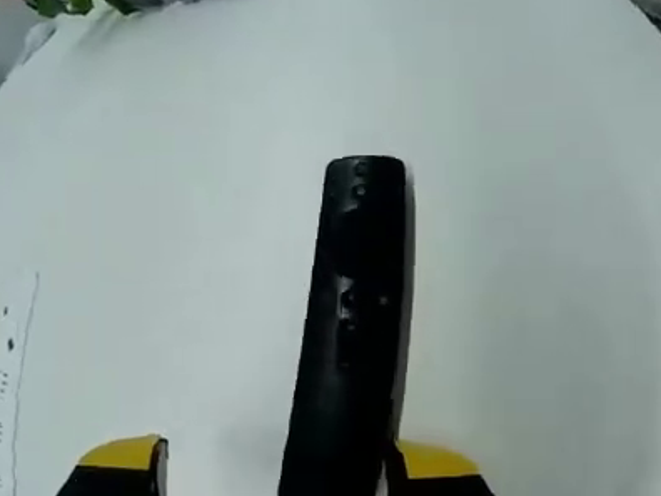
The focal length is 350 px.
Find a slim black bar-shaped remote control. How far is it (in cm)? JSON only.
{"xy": [341, 404], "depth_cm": 12.2}
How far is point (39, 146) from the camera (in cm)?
31.7
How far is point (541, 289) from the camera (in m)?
0.122
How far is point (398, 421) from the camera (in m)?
0.126
